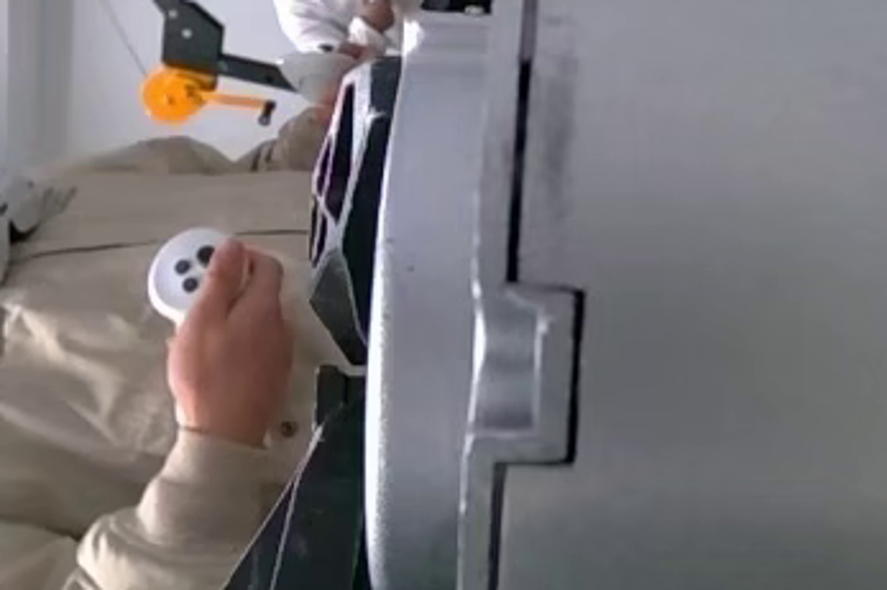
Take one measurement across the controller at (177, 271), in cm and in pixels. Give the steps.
True span: about 5.9 cm
Edge pixels: (156, 311), (201, 228)
Span in pixels = sqrt((201 - 156)^2 + (311 - 228)^2) = 94 px
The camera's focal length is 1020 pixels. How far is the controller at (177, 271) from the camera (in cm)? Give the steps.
Distance = focal length * true span / span in pixels = 1020 * 5.9 / 94 = 64.0 cm
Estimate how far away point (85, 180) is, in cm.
79.3
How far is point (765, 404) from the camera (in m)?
0.056
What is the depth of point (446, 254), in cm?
6.4
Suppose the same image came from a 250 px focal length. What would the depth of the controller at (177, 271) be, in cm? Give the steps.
Distance = focal length * true span / span in pixels = 250 * 5.9 / 94 = 15.7 cm
